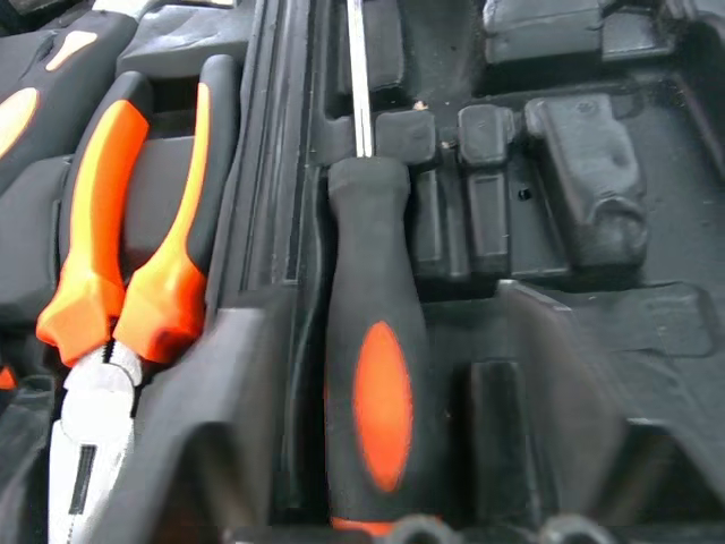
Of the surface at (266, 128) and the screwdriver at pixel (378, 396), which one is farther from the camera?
surface at (266, 128)

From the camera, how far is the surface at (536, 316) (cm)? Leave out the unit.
9.2

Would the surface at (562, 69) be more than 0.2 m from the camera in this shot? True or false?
False.

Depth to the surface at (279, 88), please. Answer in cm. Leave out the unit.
13.2

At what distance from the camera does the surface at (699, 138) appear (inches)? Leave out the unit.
4.9

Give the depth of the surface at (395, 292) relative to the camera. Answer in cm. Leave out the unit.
10.4

